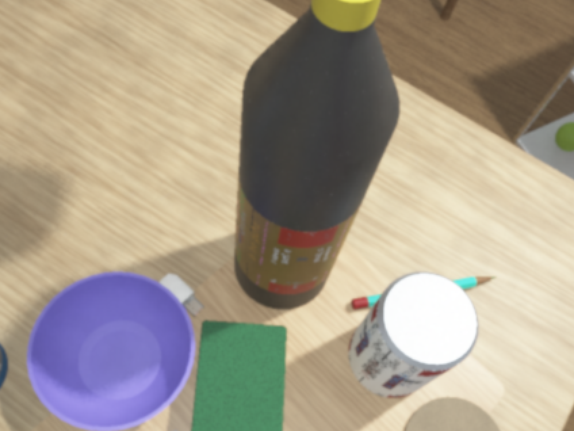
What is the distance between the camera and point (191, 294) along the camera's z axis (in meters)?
0.499

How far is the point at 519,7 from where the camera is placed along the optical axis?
70.43 inches

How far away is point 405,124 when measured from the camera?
627 mm

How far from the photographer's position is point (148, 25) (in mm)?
653

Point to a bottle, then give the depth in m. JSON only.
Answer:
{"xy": [313, 136], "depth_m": 0.302}

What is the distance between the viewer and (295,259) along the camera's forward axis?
0.417m

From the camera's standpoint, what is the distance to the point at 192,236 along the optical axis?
540 millimetres

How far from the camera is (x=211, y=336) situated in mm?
463

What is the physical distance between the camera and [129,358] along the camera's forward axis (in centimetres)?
47.6
